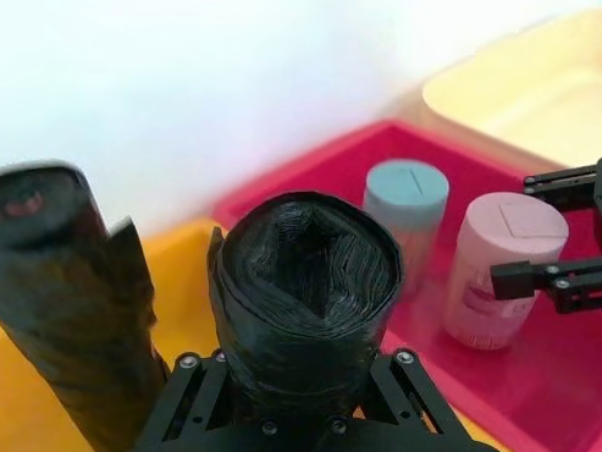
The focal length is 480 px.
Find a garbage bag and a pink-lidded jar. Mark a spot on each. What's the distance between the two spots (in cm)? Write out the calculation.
Garbage bag: at (64, 285), depth: about 14.6 cm
Pink-lidded jar: at (508, 226), depth: about 24.8 cm
Offset in the image plane: about 18.6 cm
Depth offset = 24.8 - 14.6 = 10.2 cm
Total distance = sqrt(offset in the image plane^2 + depth offset^2) = sqrt(18.6^2 + 10.2^2) = 21.2 cm
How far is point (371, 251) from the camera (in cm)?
11.5
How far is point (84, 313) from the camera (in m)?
0.157
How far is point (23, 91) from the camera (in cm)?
20.3
